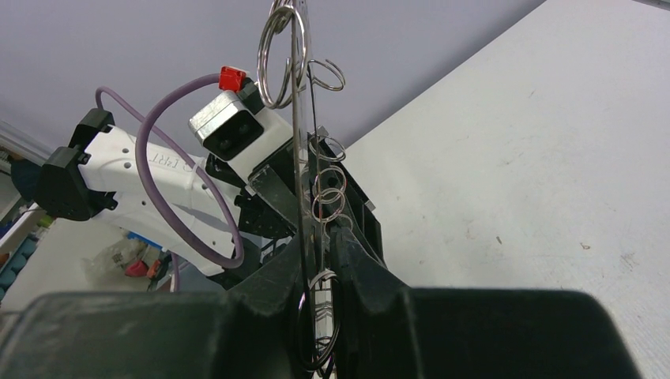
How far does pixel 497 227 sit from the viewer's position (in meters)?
0.453

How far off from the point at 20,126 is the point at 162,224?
0.479 m

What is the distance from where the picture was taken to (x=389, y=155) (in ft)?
2.223

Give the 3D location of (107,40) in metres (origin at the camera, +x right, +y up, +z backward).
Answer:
(-0.397, 0.263, -0.599)

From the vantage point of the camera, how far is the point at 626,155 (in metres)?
0.398

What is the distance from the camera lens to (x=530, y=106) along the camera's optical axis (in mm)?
526

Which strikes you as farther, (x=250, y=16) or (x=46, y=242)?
(x=46, y=242)

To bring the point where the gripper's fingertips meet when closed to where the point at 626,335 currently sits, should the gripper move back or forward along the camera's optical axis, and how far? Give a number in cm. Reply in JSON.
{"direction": "forward", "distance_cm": 16.3}

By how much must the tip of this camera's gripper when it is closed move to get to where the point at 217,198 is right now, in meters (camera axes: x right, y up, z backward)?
(-0.125, 0.008, -0.233)

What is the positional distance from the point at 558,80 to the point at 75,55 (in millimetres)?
817

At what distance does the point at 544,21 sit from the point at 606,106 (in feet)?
0.820

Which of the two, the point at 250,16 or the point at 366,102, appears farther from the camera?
the point at 366,102

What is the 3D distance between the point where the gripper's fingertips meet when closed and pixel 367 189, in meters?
0.521

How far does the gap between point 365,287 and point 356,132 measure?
2.391 feet

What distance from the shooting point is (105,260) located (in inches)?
97.30

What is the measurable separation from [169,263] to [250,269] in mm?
620

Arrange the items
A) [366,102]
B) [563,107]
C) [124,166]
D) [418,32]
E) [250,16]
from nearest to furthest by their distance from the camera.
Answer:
[124,166] → [563,107] → [250,16] → [418,32] → [366,102]

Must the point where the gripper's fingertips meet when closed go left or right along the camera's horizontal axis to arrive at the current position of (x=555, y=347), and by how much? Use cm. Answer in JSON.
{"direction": "right", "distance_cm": 2.3}

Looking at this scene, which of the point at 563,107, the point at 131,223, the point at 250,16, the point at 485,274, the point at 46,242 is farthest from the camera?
the point at 46,242

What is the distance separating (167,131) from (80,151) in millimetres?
356

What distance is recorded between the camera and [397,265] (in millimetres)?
522

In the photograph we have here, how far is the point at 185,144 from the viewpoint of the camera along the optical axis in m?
0.750

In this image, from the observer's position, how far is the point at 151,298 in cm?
3.3

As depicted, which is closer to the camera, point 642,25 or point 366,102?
point 642,25

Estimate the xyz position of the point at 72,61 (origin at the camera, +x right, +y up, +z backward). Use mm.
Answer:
(-472, 231, -614)

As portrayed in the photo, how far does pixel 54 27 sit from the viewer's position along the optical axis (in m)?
0.576

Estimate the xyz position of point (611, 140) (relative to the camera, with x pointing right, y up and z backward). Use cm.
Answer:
(34.6, 6.1, -41.9)
